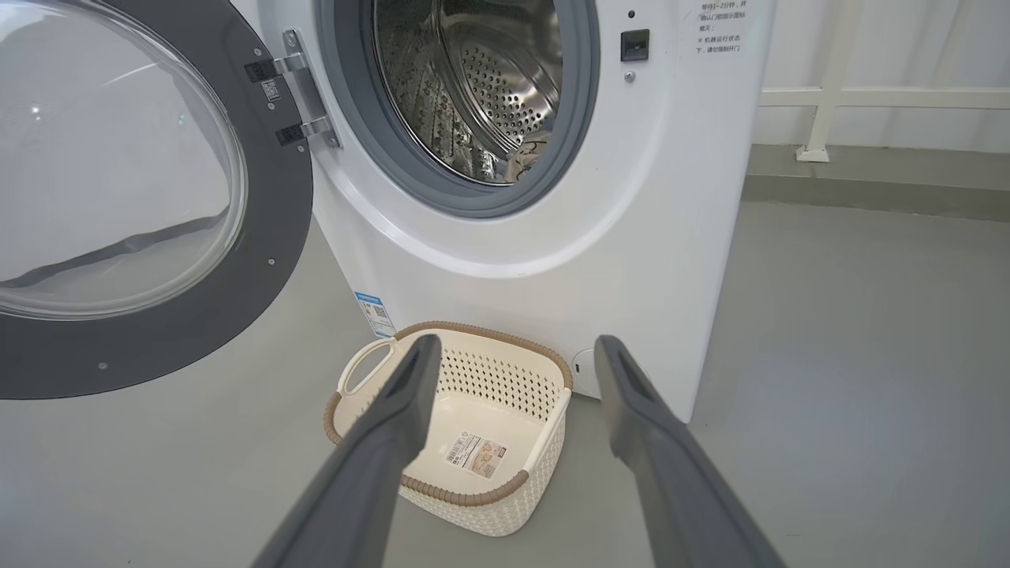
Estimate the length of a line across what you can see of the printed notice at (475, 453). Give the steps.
Real size ≈ 6.9 cm
Opposite edges: (453, 445), (499, 463)
Size in the image = √((499 - 453)² + (463 - 445)²) = 49 px
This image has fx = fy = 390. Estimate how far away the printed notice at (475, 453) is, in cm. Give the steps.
Depth = focal length × real size / size in the image = 390 × 6.9 / 49 = 54.9 cm
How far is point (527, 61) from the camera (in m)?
0.65
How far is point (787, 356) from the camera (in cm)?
56.3
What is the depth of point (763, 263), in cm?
74.8
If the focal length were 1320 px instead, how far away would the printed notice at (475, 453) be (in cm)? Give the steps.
Depth = focal length × real size / size in the image = 1320 × 6.9 / 49 = 185.9 cm
